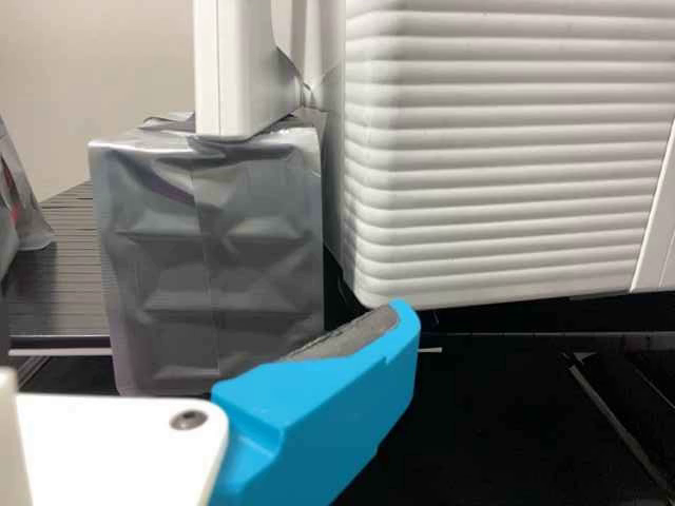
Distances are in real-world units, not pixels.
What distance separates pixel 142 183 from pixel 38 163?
3.145ft

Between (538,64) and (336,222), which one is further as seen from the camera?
(336,222)

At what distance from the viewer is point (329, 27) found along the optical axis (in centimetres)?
21.1

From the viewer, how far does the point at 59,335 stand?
26.1 cm

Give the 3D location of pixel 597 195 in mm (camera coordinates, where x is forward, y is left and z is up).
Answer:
(193, -108, 24)

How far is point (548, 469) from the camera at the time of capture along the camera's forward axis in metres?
0.42

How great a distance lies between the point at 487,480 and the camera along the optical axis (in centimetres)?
40.8

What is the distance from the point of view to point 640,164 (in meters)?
0.19

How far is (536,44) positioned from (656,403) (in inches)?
18.03

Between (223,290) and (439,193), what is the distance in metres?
0.10

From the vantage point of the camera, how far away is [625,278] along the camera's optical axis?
0.21 meters

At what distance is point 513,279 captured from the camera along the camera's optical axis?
0.659 feet

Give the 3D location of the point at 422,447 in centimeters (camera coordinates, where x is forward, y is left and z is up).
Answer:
(43.1, -7.9, -18.0)

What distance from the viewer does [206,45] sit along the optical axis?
0.16 metres

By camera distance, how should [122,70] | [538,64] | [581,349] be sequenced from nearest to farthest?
1. [538,64]
2. [581,349]
3. [122,70]

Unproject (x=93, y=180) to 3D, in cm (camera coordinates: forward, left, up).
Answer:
(17.9, 9.4, 2.8)

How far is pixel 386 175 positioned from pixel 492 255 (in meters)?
0.06

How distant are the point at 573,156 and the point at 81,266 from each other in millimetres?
327

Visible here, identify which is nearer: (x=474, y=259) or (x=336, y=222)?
(x=474, y=259)

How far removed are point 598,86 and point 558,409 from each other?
1.277ft

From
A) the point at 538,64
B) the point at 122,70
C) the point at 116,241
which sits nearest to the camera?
the point at 538,64

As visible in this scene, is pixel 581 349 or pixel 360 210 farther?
pixel 581 349

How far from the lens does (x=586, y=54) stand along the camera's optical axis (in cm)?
17.0
